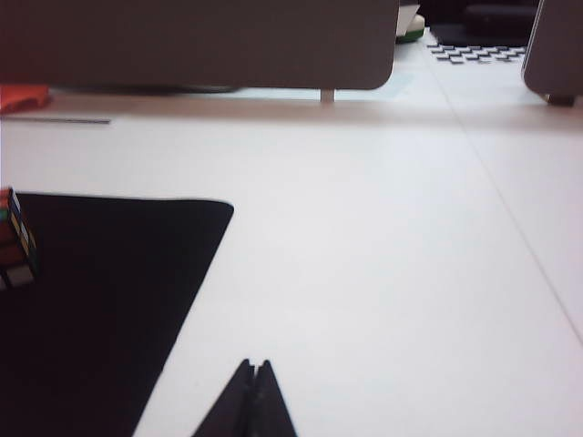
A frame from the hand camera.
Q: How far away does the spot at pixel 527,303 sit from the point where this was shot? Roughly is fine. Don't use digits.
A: three hundred nine millimetres
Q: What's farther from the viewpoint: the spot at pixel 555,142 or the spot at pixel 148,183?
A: the spot at pixel 555,142
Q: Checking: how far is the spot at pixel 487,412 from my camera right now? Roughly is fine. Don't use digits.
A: two hundred thirty-seven millimetres
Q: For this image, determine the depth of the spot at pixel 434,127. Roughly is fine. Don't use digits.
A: six hundred twelve millimetres
